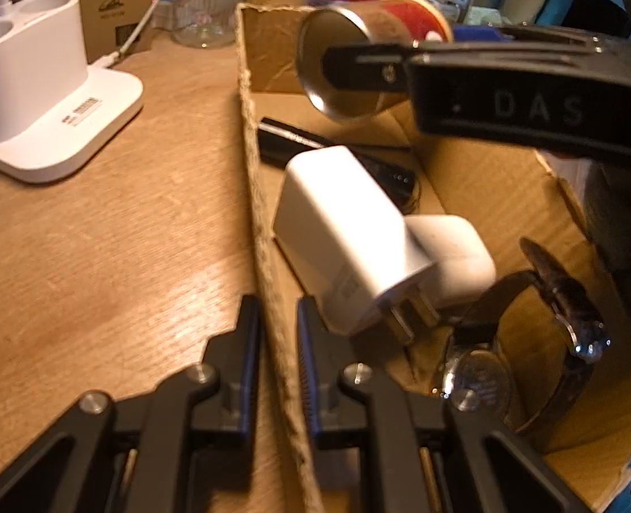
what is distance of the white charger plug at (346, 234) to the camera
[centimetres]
10.5 centimetres
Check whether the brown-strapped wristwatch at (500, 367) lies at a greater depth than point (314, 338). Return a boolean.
True
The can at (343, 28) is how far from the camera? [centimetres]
11.6 centimetres
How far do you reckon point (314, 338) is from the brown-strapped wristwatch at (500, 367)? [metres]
0.087 metres
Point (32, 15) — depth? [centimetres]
10.4 centimetres
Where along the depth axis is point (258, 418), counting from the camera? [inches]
4.4 inches
